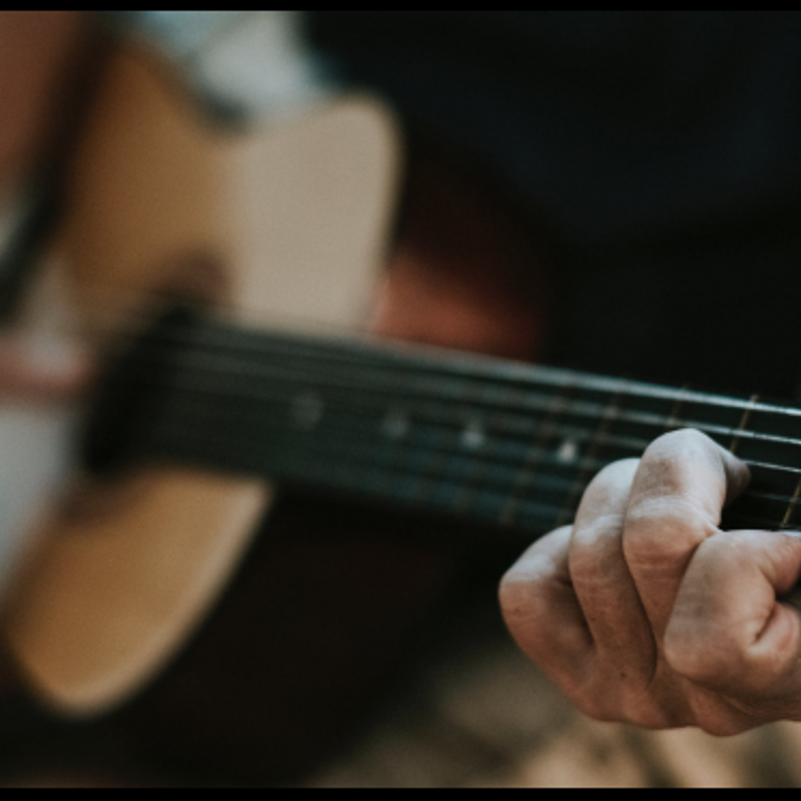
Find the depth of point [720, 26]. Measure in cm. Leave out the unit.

43.6

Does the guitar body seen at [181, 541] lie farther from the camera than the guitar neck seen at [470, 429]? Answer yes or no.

Yes

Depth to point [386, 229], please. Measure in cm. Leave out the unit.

41.6

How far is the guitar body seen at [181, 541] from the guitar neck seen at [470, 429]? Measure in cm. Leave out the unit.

14.0

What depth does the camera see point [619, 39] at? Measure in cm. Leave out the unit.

45.6

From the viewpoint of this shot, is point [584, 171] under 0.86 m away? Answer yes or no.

Yes

